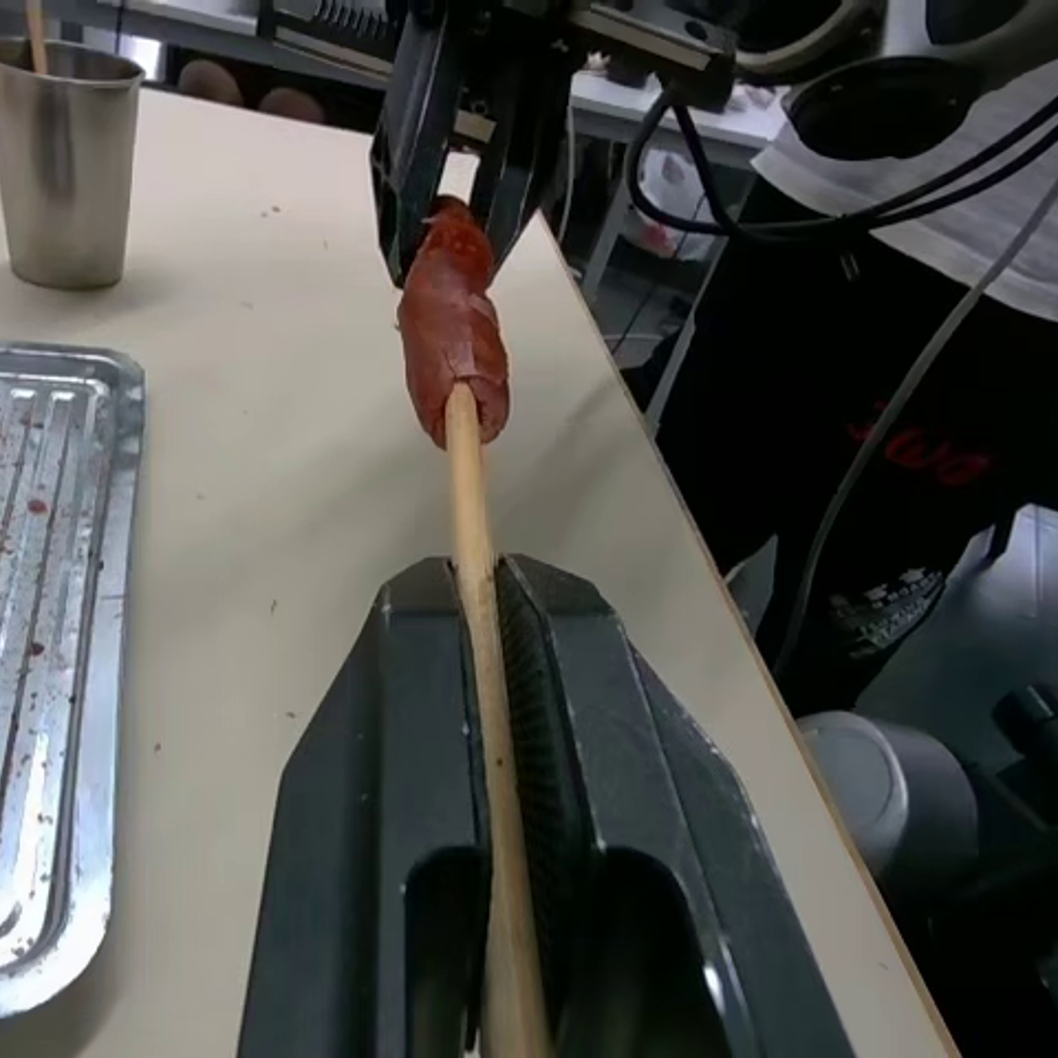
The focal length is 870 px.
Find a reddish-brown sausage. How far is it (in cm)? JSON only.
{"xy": [450, 336], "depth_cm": 15.0}
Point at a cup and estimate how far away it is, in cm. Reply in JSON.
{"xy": [65, 126], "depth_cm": 33.7}
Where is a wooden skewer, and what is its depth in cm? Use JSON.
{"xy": [514, 1012], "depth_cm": 6.5}
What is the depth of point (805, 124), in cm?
34.6
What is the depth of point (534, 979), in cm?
6.6
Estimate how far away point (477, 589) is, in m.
0.096
